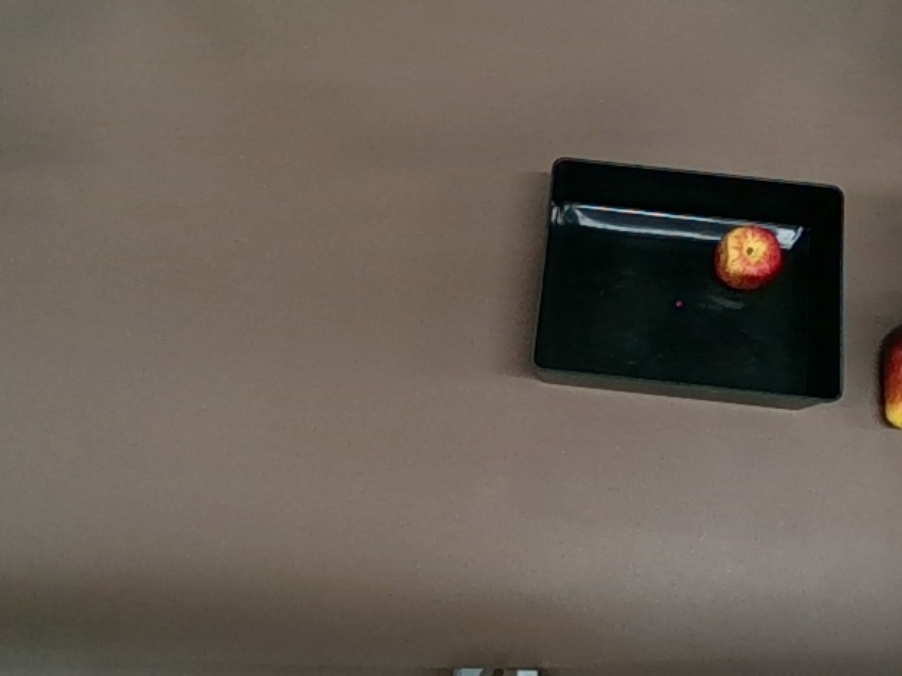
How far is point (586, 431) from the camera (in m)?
1.053
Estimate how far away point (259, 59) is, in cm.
120.1
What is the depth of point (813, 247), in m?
1.097
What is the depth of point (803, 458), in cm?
103.8
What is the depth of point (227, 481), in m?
1.030
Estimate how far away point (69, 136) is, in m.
1.167
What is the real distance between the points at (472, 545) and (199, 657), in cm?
30.0
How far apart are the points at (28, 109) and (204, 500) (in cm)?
54.8
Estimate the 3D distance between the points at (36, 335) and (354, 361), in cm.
36.8
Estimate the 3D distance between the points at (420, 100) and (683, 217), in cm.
35.9
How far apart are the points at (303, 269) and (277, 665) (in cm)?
43.1
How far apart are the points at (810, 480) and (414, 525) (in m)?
0.434
